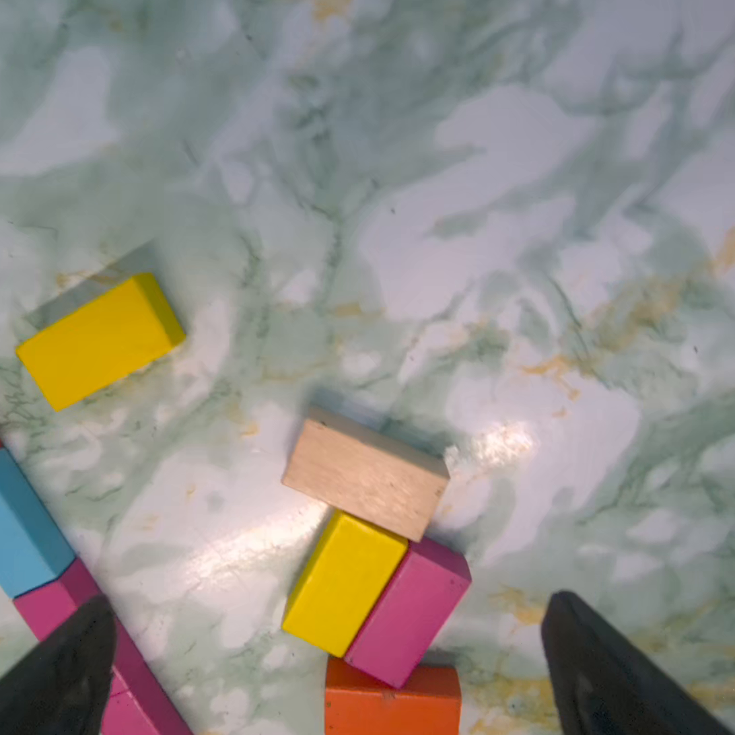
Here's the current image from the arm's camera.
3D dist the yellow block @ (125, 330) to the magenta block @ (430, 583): 6 inches.
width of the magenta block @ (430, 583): 1 inch.
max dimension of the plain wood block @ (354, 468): 2 inches.
